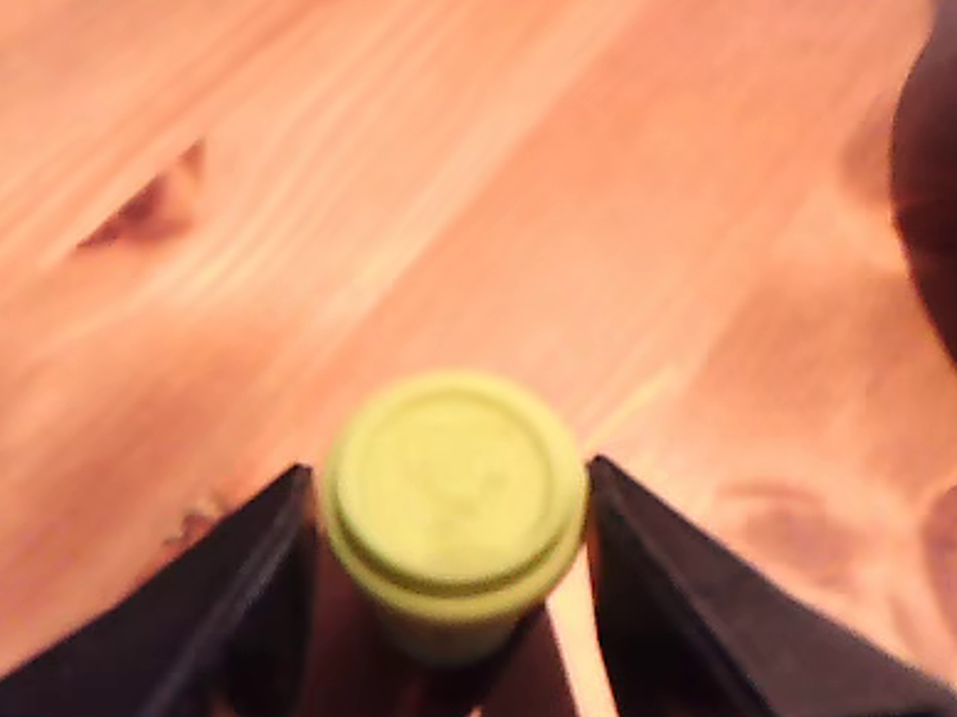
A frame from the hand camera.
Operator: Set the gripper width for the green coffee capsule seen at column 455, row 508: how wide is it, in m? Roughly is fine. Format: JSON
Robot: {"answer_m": 0.03}
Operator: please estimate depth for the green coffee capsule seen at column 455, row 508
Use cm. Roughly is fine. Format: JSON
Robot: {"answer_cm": 13}
